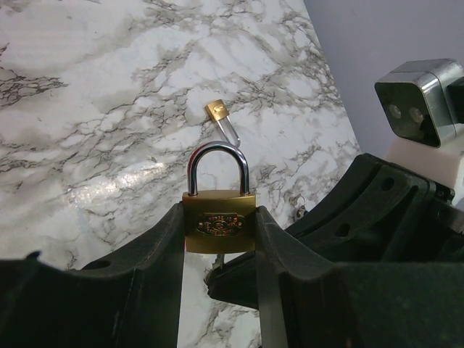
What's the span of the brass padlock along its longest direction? Roughly 5.9 cm.
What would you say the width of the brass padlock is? Roughly 3.5 cm.
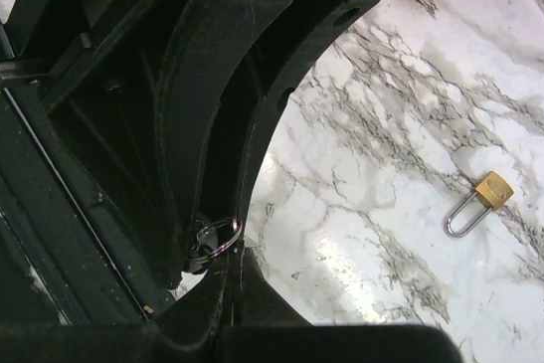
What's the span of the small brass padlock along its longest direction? Roughly 7.4 cm.
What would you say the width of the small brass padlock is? Roughly 2.3 cm.
